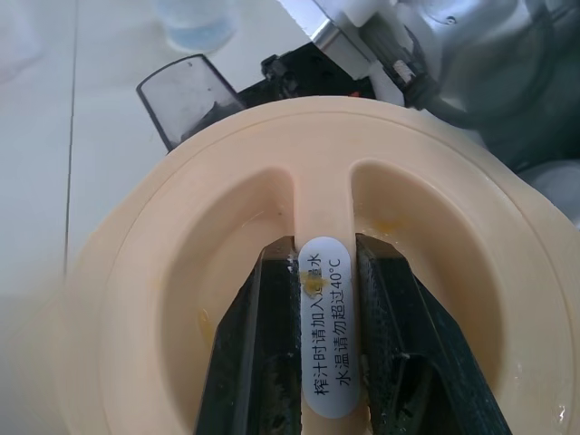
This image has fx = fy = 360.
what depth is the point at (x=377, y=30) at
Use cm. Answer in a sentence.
Seen from the camera, the point at (x=377, y=30) lies at a depth of 10.8 cm.
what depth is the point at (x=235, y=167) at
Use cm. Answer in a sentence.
Seen from the camera, the point at (x=235, y=167) lies at a depth of 10.5 cm.
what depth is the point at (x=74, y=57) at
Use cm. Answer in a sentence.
Seen from the camera, the point at (x=74, y=57) lies at a depth of 37.6 cm.
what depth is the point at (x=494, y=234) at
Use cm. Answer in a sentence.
Seen from the camera, the point at (x=494, y=234) lies at a depth of 9.6 cm.
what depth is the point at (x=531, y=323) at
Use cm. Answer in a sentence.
Seen from the camera, the point at (x=531, y=323) lies at a depth of 8.4 cm.
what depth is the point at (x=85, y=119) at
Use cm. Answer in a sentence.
Seen from the camera, the point at (x=85, y=119) lies at a depth of 34.0 cm.
